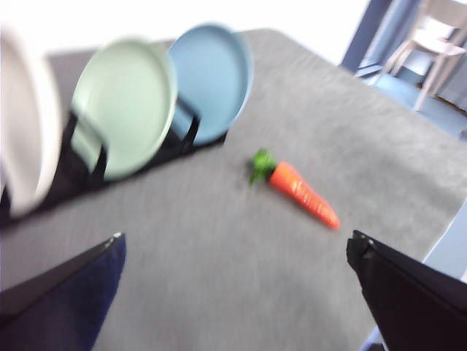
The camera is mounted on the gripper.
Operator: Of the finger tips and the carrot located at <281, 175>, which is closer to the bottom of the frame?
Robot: the finger tips
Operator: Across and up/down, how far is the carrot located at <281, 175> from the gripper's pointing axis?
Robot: right 7cm, down 12cm
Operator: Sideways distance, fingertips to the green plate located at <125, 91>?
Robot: left 17cm
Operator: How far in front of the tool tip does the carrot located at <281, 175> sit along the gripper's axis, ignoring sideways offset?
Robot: 39cm
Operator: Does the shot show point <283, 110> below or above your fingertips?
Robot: above
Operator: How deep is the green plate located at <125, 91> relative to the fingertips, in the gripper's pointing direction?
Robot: 40cm
